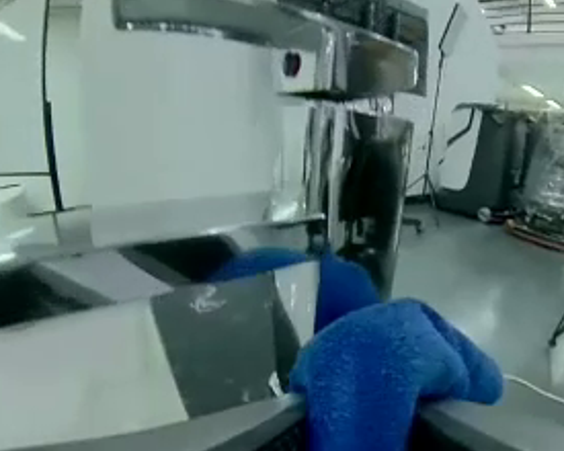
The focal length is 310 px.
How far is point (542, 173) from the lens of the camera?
68.98 inches

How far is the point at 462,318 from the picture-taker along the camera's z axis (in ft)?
3.648

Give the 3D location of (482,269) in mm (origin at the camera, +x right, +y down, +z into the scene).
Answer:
(1137, 249, 1517)

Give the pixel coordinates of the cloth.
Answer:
(372, 400)

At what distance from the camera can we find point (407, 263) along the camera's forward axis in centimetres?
164.2

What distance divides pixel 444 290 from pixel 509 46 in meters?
5.347

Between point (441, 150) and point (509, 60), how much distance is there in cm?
392.0

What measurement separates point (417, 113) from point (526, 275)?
5.046 ft

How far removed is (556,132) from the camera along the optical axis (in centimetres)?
157.7

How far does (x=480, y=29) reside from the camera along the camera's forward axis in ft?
8.861

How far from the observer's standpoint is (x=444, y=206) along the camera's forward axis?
8.775ft

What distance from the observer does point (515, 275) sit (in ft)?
4.619

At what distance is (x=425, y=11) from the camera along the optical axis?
6.184ft

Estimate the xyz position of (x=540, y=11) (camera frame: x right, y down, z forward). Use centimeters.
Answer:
(426.2, -398.8, 367.7)

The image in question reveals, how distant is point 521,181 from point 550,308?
70.97 inches
